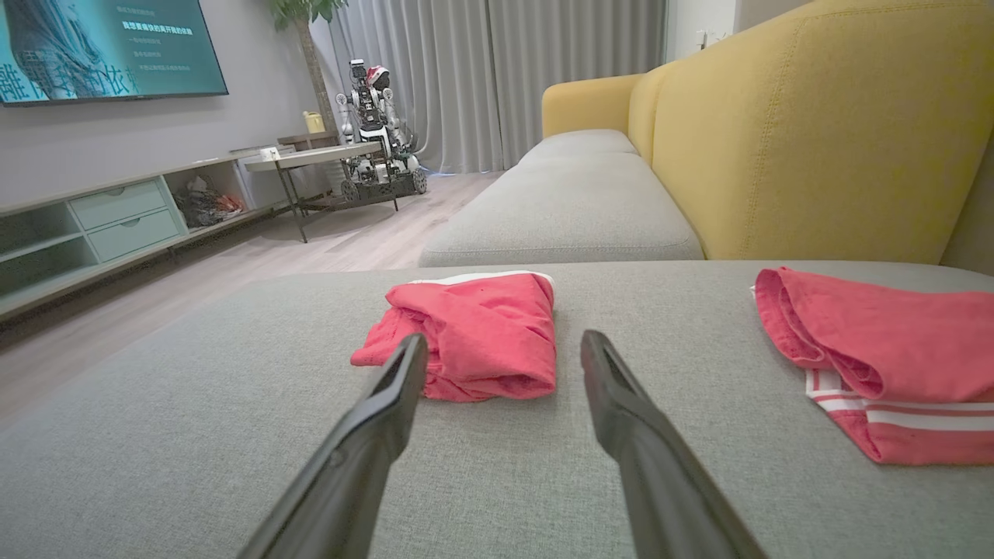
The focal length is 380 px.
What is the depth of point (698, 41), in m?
2.031
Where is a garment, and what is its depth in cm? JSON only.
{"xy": [473, 333], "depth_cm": 27.7}
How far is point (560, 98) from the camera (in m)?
2.745
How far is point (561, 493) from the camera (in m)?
0.227
